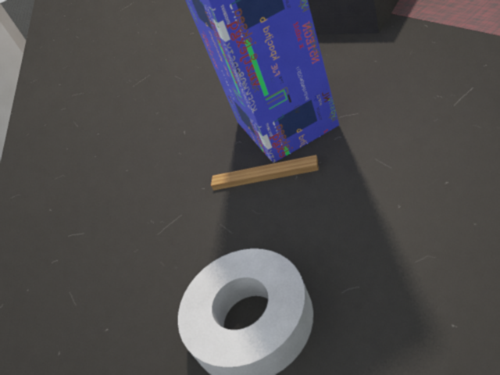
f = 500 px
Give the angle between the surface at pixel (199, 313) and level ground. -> 0°
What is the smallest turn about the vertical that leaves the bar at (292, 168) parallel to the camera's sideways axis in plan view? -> 4°
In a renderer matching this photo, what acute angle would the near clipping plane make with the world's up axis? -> 41°
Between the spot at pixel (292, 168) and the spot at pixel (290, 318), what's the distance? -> 12.6 centimetres
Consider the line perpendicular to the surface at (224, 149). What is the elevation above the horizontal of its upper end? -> 90°
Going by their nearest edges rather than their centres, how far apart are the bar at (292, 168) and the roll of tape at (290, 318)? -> 7.5 centimetres
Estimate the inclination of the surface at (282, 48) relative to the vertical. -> 0°
